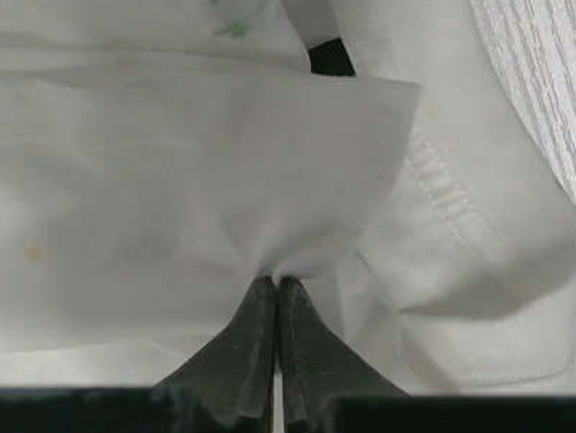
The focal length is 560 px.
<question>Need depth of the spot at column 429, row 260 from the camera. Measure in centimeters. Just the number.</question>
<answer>16.3</answer>
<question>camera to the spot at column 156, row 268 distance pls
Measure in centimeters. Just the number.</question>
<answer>18.2</answer>
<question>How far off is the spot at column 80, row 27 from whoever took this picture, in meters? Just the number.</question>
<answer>0.158</answer>
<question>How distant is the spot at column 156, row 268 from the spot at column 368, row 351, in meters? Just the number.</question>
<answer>0.073</answer>
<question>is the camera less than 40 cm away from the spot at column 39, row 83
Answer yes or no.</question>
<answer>Yes.</answer>
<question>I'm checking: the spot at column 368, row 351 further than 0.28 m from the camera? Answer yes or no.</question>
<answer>No.</answer>
